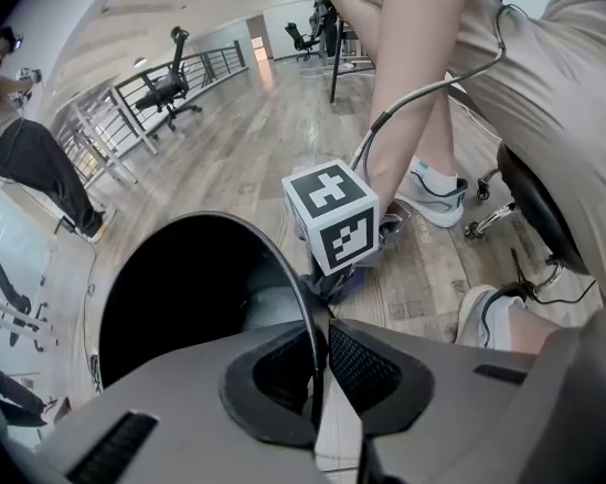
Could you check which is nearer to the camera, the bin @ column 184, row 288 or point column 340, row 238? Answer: point column 340, row 238
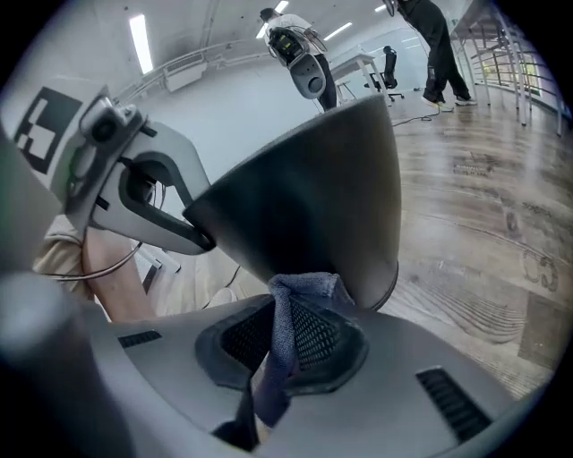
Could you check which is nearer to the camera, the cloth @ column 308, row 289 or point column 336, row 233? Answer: point column 336, row 233
